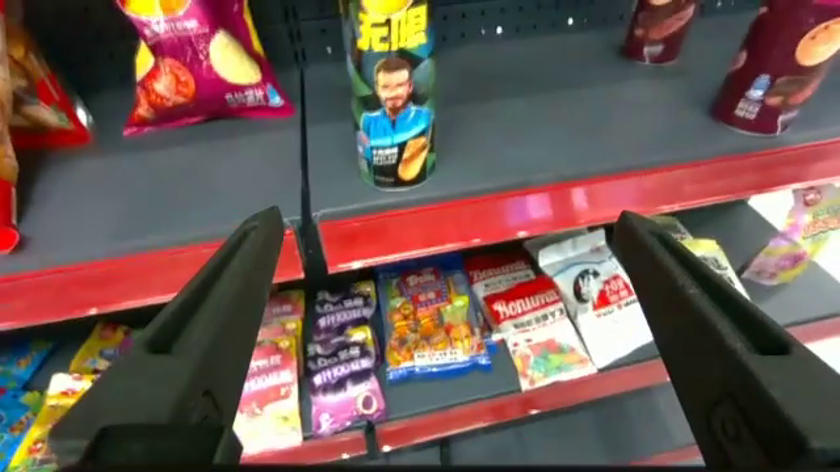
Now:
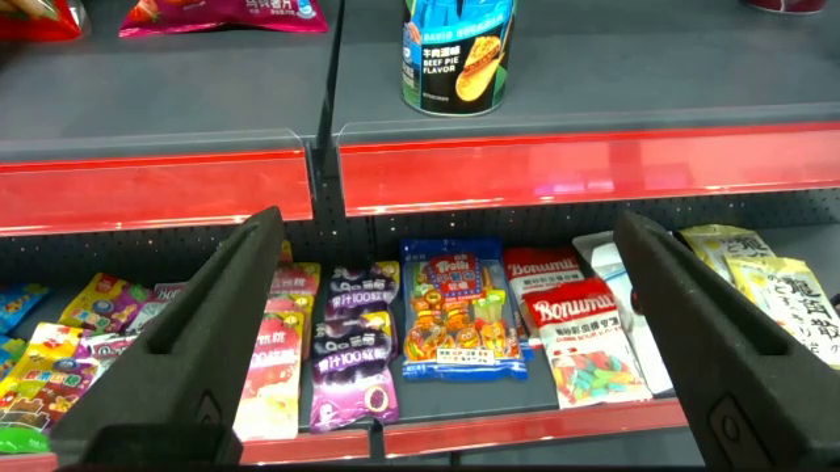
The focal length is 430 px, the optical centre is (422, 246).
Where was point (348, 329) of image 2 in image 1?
[335, 345]
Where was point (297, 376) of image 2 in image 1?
[296, 392]
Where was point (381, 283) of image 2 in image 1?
[359, 301]
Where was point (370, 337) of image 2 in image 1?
[356, 350]
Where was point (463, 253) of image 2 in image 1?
[430, 266]
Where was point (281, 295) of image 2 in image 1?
[273, 322]
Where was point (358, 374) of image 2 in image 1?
[349, 383]
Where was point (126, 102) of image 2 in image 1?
[147, 200]
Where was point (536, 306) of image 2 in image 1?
[494, 306]
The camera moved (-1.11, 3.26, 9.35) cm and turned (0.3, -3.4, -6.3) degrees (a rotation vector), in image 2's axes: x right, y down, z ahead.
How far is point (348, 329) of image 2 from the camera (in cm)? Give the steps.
Match in image 1: (335, 345)
Lens distortion: small
Corrected for the turn = (335, 345) rotated by (-0.3, 3.4, 6.3) degrees = (351, 338)
Shift in y = 338 - 329 = 9 px, too small to triangulate
Estimated depth ≈ 61.2 cm
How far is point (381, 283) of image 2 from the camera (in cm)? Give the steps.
Match in image 1: (359, 301)
Lens distortion: small
Corrected for the turn = (359, 301) rotated by (-0.3, 3.4, 6.3) degrees = (379, 297)
Shift in y = 297 - 283 = 14 px
Pixels from centre = 297 - 246 = 51 px
Depth = (focal length · move down - pixels from centre · move ahead) / shift = (430 · 3.26 - 51 · 9.35) / 14 = (1401.8 - 476.85) / 14 = 924.95 / 14 = 66.1 cm
